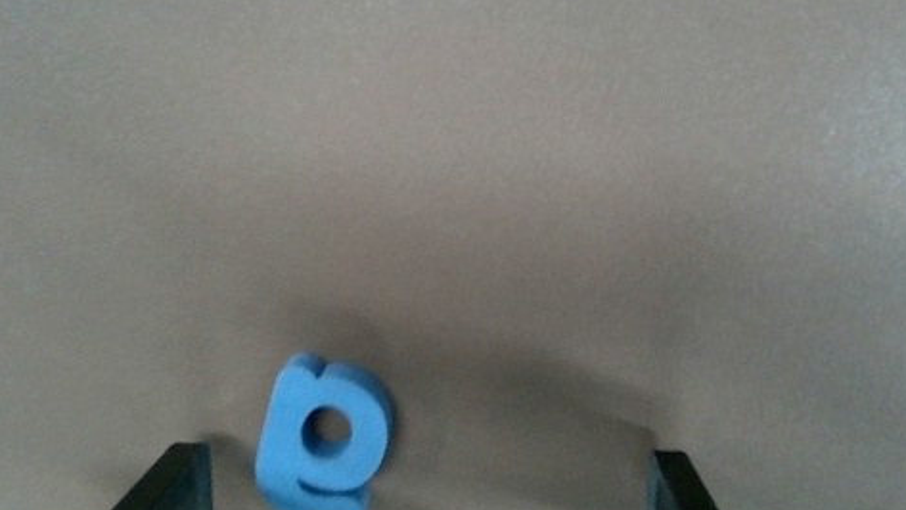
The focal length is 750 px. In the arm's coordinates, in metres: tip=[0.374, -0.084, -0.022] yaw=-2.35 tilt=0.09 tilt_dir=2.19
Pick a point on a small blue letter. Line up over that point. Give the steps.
Small blue letter: pixel (315, 478)
Where the gripper would land: (430, 484)
Gap right in the picture: about -0.020 m
Gap up in the picture: about 0.013 m
Picture right, in the arm's axes = (cos(yaw), sin(yaw)) = (cos(-2.35), sin(-2.35)) = (-0.703, -0.711)
Picture up, in the arm's axes = (-sin(yaw), cos(yaw)) = (0.711, -0.703)
Move = gap right * picture right + gap up * picture up = -0.020 * (-0.703, -0.711) + 0.013 * (0.711, -0.703) = (0.023, 0.005) m
New position = tip + move = (0.374, -0.084) + (0.023, 0.005) = (0.397, -0.079) m
Length of the move = sqrt(0.023^2 + 0.005^2) = 0.024 m
Lined up before the move (within 0.02 m)? 0.024 >= 0.02, so no
